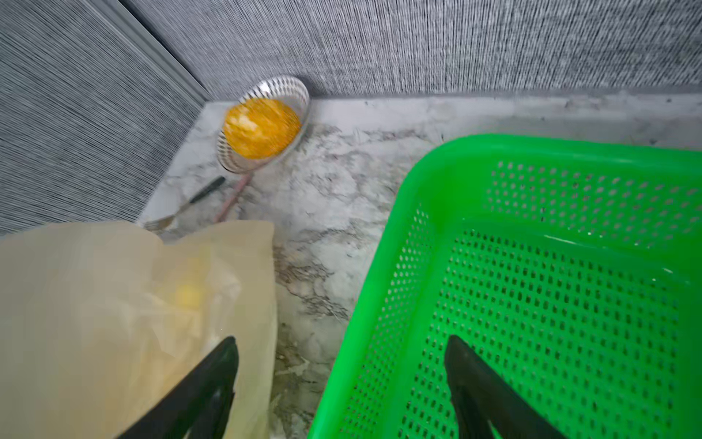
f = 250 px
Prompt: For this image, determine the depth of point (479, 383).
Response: 7.1 cm

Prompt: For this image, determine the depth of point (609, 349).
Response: 20.1 cm

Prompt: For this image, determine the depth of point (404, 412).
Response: 23.1 cm

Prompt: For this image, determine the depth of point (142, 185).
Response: 59.2 cm

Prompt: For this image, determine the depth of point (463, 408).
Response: 8.3 cm

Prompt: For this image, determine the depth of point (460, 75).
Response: 34.7 cm

